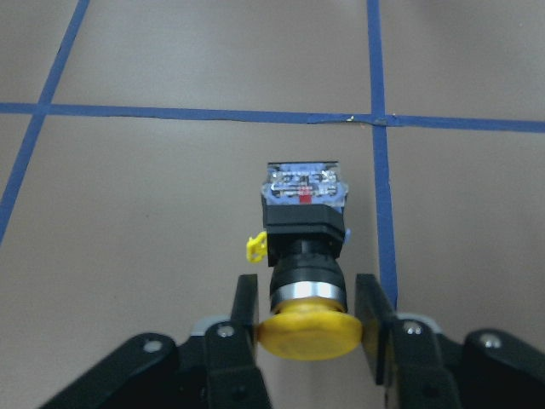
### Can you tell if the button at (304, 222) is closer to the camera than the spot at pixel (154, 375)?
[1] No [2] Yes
[1]

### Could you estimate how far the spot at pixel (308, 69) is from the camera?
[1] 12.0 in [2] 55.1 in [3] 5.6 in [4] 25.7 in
[1]

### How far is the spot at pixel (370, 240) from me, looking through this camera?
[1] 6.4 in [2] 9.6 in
[2]

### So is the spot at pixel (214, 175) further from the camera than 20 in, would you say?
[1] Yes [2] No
[2]

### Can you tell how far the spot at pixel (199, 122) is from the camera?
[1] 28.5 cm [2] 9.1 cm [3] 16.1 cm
[1]

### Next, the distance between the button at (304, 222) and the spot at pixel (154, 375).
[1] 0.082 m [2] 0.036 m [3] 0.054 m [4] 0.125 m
[1]

